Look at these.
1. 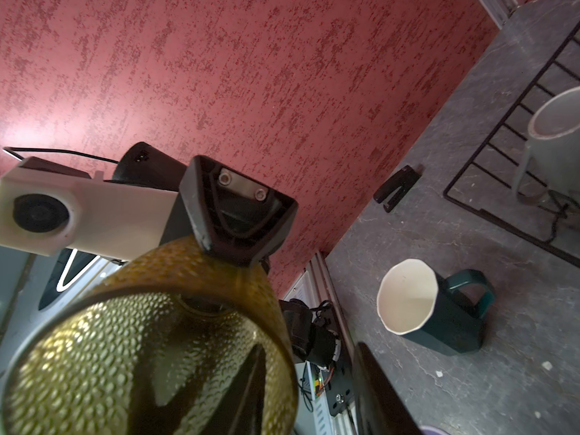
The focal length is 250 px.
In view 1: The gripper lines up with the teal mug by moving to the right.
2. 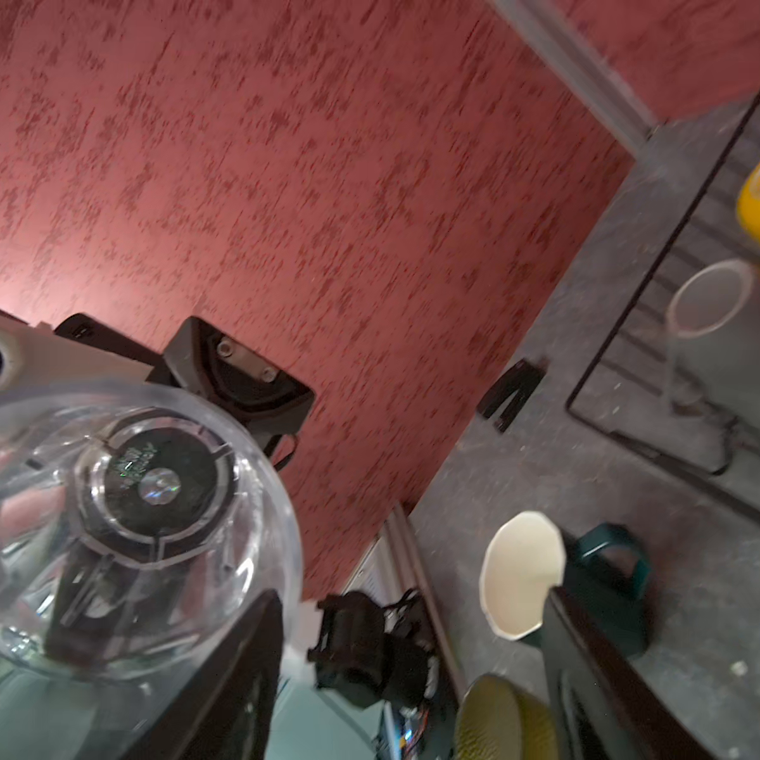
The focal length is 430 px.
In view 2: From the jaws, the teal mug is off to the right as seen in the photo.
